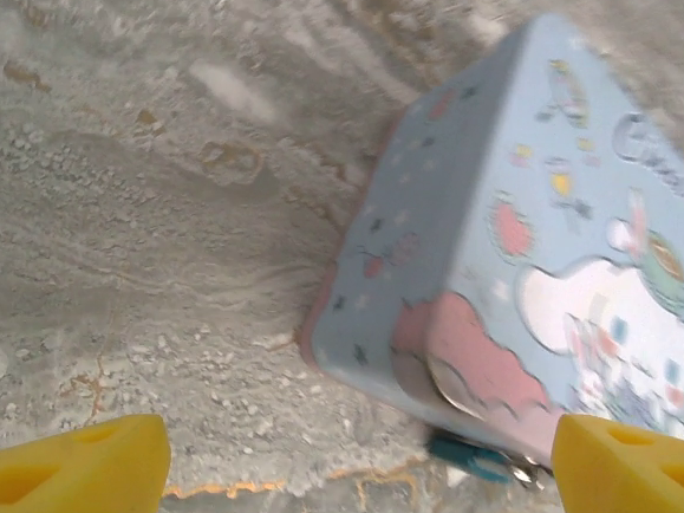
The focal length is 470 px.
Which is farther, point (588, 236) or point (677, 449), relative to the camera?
point (588, 236)

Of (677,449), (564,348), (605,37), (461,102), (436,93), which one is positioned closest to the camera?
(677,449)

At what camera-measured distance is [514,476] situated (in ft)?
0.53

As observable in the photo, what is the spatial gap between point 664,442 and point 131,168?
15.3 cm

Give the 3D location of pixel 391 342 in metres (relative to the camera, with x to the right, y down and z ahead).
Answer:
(0.013, 0.022, 0.118)

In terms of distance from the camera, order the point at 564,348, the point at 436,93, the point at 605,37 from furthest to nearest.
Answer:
the point at 605,37
the point at 436,93
the point at 564,348

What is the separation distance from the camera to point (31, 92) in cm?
13.8

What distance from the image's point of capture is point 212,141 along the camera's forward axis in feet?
0.54

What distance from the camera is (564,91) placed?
0.469ft

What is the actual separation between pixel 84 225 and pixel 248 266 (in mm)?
52

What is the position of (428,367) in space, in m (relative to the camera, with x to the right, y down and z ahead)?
(0.020, 0.025, 0.106)

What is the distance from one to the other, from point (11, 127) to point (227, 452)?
11.8cm

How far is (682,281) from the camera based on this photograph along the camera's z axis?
16.8 centimetres

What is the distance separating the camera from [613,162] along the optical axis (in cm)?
15.3

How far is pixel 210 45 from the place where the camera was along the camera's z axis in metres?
0.17

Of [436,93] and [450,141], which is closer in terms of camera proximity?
[450,141]

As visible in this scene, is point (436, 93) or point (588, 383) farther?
point (436, 93)

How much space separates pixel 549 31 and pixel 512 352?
3.95 inches

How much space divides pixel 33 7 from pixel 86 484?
0.464 feet

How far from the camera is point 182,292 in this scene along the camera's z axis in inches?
5.97

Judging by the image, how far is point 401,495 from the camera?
18.3 centimetres

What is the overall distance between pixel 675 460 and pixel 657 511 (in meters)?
0.01

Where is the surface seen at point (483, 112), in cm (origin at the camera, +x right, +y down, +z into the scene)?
(4.1, -4.2, 13.5)
